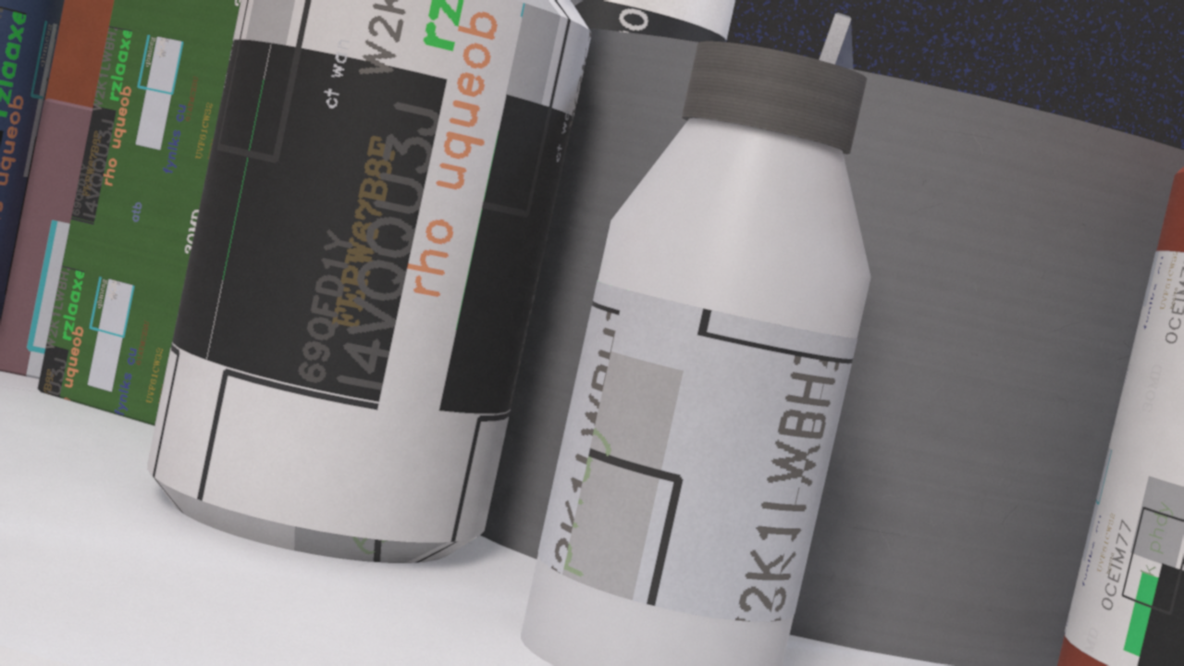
The camera sees the bottle @ (x=709, y=379) at a depth of 28 centimetres.
Out of point (x=598, y=22) and point (x=400, y=435), the one further from the camera is point (x=598, y=22).
Point (x=490, y=155) lies at roughly 33 centimetres from the camera.
The range from the camera to point (x=931, y=65) is 314 centimetres.
For point (x=40, y=99) versus point (x=606, y=498), the deeper object is point (x=40, y=99).
